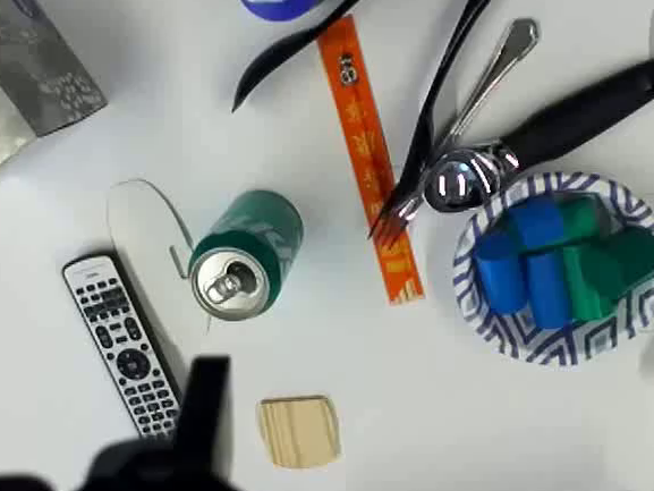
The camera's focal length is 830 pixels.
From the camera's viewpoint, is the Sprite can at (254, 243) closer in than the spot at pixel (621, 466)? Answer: yes
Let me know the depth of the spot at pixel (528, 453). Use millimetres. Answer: 707 mm
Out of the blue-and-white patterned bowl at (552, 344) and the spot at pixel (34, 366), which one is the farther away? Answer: the spot at pixel (34, 366)
